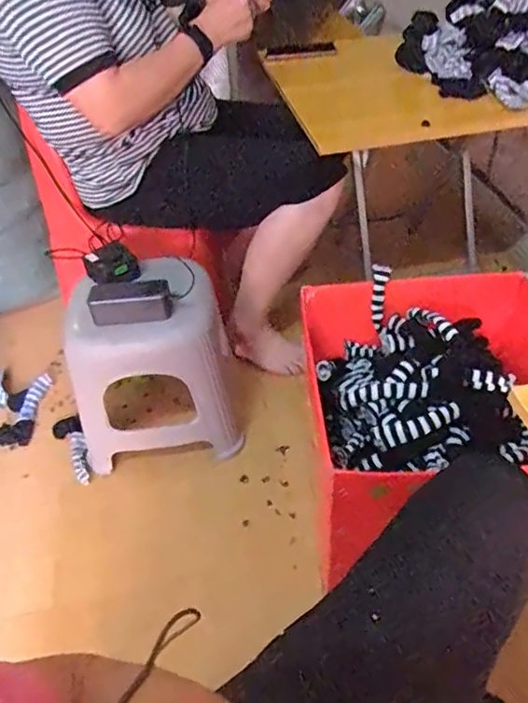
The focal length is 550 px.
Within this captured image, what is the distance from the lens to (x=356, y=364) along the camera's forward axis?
0.901m

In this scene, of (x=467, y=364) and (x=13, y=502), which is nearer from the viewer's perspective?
(x=467, y=364)

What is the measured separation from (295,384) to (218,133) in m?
0.583

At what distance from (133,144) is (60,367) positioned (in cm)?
62.2

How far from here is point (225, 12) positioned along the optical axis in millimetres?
1047

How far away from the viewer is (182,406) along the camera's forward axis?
1206 millimetres

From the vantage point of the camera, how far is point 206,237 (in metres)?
1.248

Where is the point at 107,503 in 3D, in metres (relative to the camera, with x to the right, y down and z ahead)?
(-0.302, 0.295, 1.066)

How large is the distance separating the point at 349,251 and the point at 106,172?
2.510 ft

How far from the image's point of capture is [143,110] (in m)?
1.013

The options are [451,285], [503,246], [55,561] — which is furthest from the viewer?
[503,246]

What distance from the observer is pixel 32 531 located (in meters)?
1.064

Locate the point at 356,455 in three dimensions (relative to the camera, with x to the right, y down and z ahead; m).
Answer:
(0.126, 0.141, 0.748)

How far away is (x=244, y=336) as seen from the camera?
1271mm

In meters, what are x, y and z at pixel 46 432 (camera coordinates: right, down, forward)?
(-0.476, 0.176, 1.205)

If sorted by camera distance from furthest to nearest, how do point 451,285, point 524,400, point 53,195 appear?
point 53,195
point 451,285
point 524,400

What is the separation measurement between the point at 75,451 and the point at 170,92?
731mm

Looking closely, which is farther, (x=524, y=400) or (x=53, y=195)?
(x=53, y=195)

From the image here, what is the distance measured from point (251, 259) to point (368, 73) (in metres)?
0.648

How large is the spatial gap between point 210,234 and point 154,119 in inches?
10.97

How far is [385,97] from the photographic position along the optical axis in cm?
142.3

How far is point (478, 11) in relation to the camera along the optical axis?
1.160 meters

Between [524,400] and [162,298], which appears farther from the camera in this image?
[162,298]
